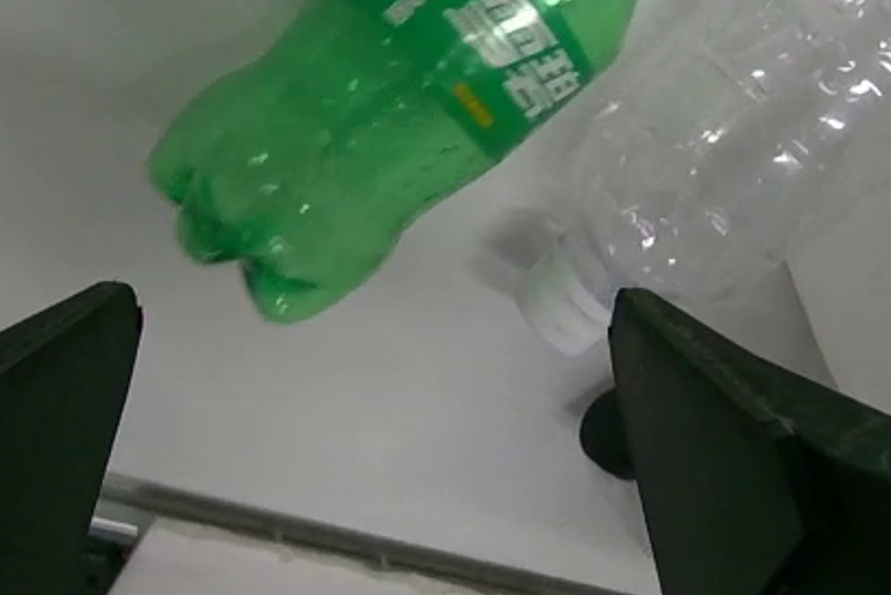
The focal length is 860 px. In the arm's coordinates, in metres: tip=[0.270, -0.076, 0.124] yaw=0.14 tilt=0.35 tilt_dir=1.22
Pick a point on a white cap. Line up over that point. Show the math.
White cap: at (558, 304)
Spot straight below the gripper: (337, 150)
Gap right in the picture ~ 0.063 m
Gap up in the picture ~ -0.064 m
Picture right, in the arm's axes = (cos(yaw), sin(yaw)) = (cos(0.14), sin(0.14)) = (0.990, 0.140)
Picture up, in the arm's axes = (-sin(yaw), cos(yaw)) = (-0.140, 0.990)
Move = gap right * picture right + gap up * picture up = 0.063 * (0.990, 0.140) + (-0.064) * (-0.140, 0.990) = (0.071, -0.055) m
Target = tip + move = (0.270, -0.076) + (0.071, -0.055) = (0.341, -0.131) m
Distance to move = sqrt(0.071**2 + (-0.055)**2) = 0.090 m
Lined up before the move (within 0.02 m)? 0.090 >= 0.02, so no
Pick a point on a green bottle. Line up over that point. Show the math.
Green bottle: at (428, 57)
Spot straight below the gripper: (337, 150)
Gap right in the picture ~ 0.020 m
Gap up in the picture ~ 0.021 m
Picture right, in the arm's axes = (cos(yaw), sin(yaw)) = (cos(0.14), sin(0.14)) = (0.990, 0.140)
Picture up, in the arm's axes = (-sin(yaw), cos(yaw)) = (-0.140, 0.990)
Move = gap right * picture right + gap up * picture up = 0.020 * (0.990, 0.140) + 0.021 * (-0.140, 0.990) = (0.017, 0.024) m
Target = tip + move = (0.270, -0.076) + (0.017, 0.024) = (0.287, -0.052) m
Distance to move = sqrt(0.017**2 + 0.024**2) = 0.029 m
Lined up before the move (within 0.02 m)? 0.029 >= 0.02, so no
